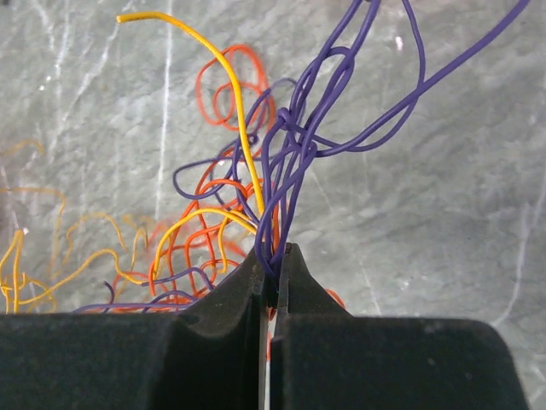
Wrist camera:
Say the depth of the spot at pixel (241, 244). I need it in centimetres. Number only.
24.6
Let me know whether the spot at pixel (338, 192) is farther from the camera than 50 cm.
Nope.
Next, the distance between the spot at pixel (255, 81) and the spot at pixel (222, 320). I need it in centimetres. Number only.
19.1
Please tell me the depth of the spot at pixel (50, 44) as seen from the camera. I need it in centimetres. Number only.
30.3
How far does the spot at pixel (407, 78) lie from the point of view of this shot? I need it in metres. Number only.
0.200
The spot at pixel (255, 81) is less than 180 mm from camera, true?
Nope.
